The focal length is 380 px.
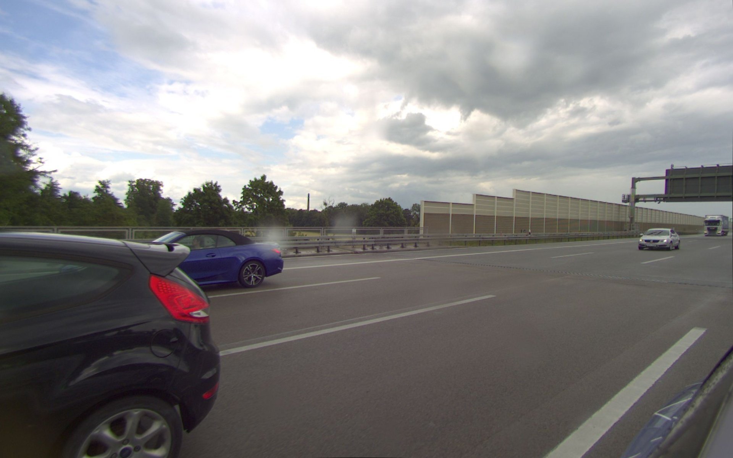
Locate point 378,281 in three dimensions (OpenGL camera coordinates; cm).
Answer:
(44, -145, -1009)

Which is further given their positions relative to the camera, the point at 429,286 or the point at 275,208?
the point at 275,208

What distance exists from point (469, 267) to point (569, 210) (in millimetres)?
47423

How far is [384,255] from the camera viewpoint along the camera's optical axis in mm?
18742

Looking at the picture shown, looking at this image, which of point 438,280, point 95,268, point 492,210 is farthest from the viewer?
point 492,210

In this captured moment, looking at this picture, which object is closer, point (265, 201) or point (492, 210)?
point (492, 210)

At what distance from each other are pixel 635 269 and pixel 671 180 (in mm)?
67846

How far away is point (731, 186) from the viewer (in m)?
59.0

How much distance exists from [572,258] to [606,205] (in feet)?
183

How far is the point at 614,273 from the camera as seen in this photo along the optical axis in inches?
470

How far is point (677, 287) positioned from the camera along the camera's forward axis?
29.8 feet

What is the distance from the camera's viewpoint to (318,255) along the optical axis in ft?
59.8

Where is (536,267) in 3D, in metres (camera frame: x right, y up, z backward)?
(6.26, -1.47, -13.56)

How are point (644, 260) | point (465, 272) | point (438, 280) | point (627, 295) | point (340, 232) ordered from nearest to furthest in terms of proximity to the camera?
point (627, 295), point (438, 280), point (465, 272), point (644, 260), point (340, 232)

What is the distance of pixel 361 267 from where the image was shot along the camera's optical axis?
517 inches

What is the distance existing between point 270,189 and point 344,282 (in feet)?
149

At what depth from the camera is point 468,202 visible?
37286mm

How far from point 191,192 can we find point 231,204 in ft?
15.7

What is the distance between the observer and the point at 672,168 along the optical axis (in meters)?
64.3

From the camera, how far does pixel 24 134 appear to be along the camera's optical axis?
29.3m

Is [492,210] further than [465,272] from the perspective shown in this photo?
Yes

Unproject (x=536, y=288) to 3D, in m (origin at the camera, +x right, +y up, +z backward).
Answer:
(4.18, -1.47, -9.07)

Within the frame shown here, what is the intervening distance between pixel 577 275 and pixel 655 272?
3.03m
